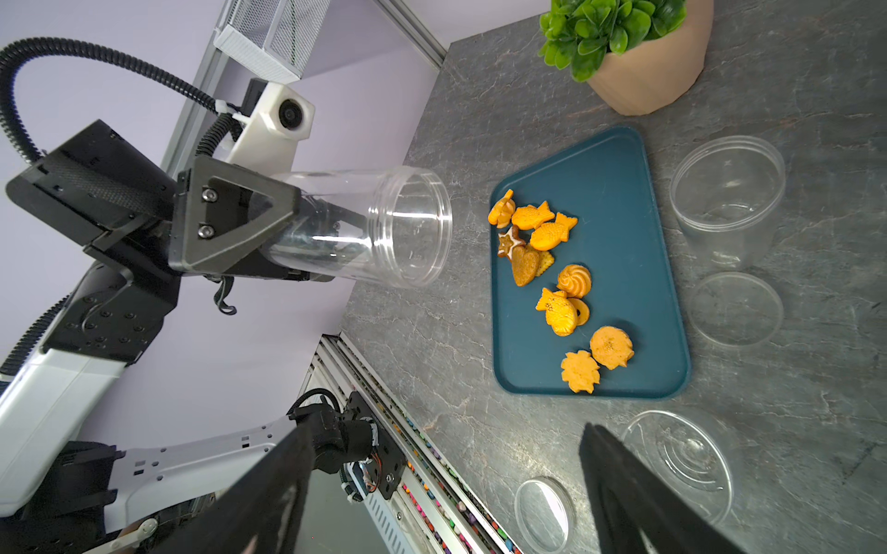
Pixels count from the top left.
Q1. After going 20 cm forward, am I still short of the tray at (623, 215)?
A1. yes

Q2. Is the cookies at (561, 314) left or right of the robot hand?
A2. right

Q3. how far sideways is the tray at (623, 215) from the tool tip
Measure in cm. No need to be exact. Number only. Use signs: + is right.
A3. 21

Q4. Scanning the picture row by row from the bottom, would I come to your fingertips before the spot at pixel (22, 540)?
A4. no

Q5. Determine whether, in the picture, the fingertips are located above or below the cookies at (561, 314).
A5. below

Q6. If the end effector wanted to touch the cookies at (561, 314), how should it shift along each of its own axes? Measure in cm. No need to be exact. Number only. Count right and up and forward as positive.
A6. [13, -12, 24]

